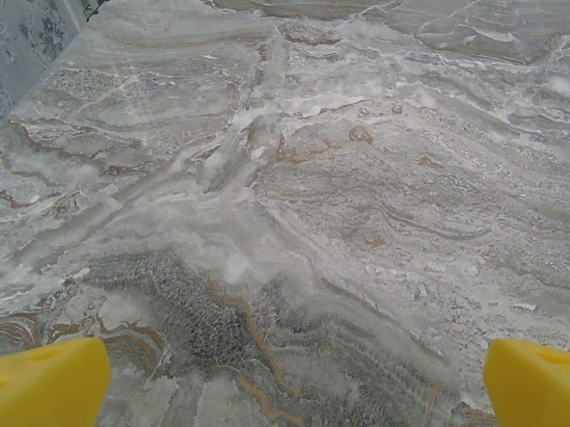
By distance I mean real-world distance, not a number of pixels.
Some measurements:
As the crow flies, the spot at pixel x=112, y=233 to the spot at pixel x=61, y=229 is 2.8 centimetres.
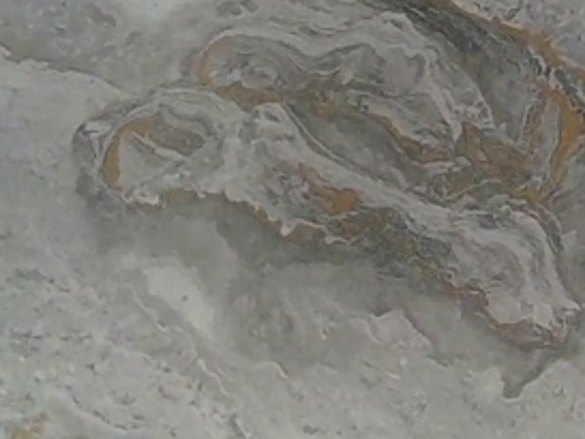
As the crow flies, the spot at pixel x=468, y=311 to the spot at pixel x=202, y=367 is 5.3 centimetres.
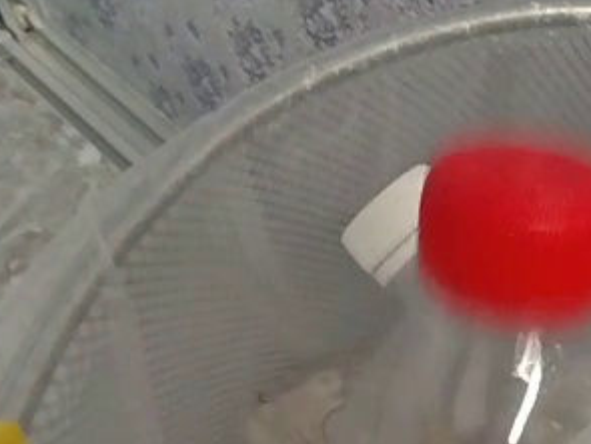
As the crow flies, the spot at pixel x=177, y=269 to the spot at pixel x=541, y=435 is 8.9 centimetres.
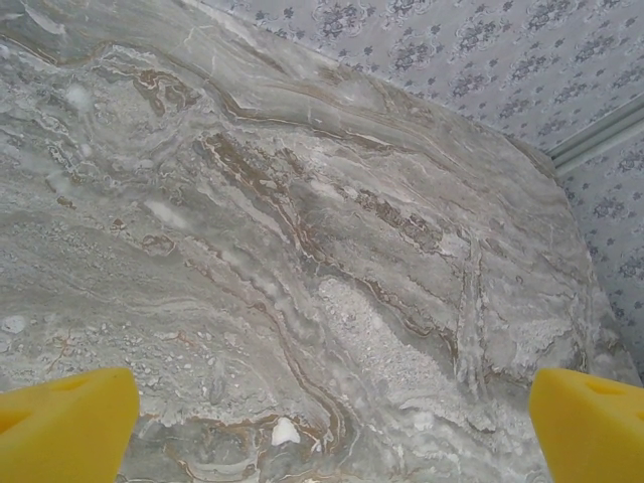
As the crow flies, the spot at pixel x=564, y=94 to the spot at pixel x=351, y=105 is 39.4 centimetres.
